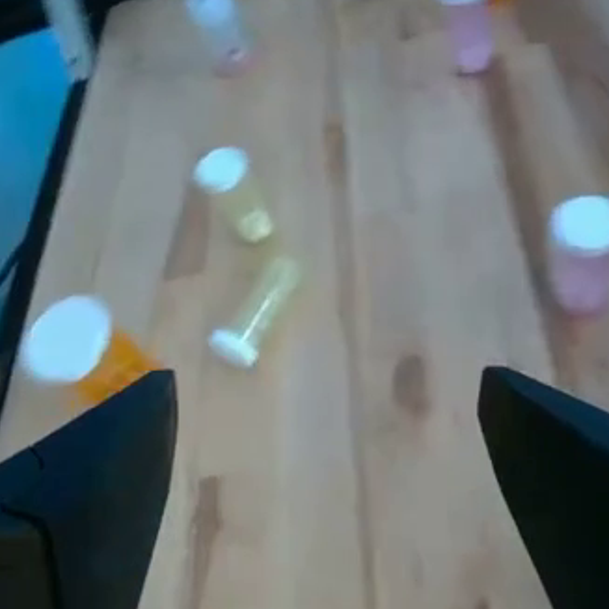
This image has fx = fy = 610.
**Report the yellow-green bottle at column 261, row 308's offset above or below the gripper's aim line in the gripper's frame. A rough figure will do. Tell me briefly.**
It's 3 in down.

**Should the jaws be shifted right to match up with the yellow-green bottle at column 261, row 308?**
Nope

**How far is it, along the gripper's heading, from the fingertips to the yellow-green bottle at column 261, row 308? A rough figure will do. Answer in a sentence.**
Measured along the approach axis, the fingertips are short of the yellow-green bottle at column 261, row 308 by 8 in.

